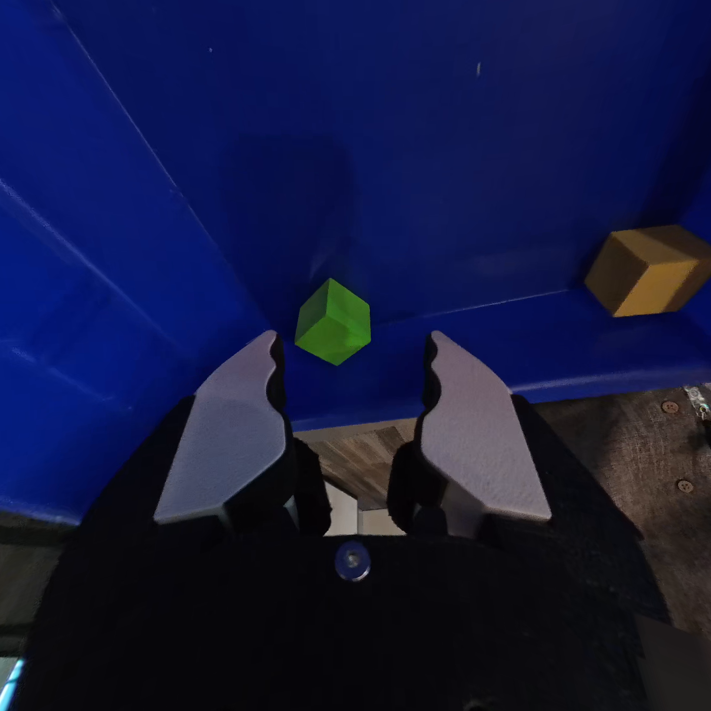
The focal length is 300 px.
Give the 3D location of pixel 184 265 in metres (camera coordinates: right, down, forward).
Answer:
(-0.062, -0.033, 0.108)

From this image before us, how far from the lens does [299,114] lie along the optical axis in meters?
0.092

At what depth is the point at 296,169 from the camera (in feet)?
0.342

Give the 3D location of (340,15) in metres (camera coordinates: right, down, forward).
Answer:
(-0.004, -0.088, 0.077)

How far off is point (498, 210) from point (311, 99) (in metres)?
0.076

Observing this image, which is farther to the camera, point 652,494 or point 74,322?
point 652,494

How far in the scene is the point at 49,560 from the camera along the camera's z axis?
1.399 metres

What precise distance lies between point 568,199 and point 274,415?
130mm

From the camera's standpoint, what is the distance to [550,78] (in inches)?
3.37

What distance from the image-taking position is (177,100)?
90mm

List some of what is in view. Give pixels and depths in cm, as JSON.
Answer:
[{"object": "blue bin", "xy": [423, 154], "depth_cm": 10.1}, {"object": "yellow cube", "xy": [646, 275], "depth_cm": 10.7}, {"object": "green cube", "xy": [333, 323], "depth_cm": 12.8}]

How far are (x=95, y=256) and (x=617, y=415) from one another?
41.7cm

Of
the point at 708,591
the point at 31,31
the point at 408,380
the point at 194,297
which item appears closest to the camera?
the point at 31,31

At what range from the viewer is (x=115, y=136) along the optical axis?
0.288 feet

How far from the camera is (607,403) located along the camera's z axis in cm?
31.3

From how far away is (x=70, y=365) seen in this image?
0.072 meters

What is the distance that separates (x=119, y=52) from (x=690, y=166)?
7.19 inches

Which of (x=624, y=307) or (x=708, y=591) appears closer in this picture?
(x=624, y=307)
